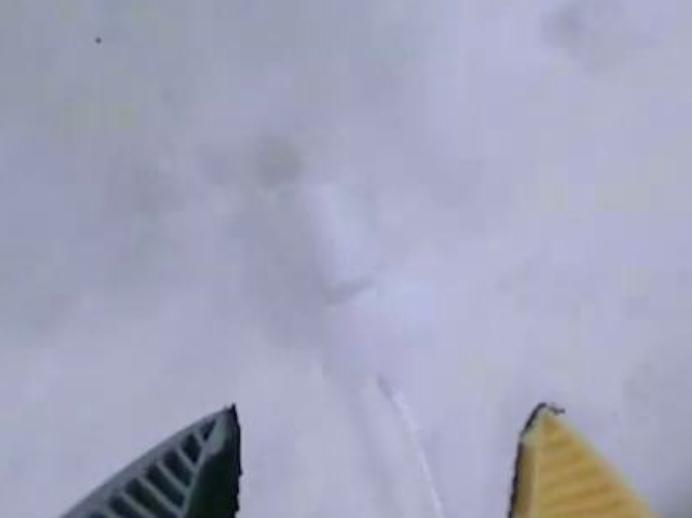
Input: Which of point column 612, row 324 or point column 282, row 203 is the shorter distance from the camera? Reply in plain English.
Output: Pretty sure it's point column 282, row 203.
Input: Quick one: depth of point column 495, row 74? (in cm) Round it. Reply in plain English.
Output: It's 17 cm away.
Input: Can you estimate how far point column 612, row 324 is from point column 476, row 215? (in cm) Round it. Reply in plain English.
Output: I get 5 cm.
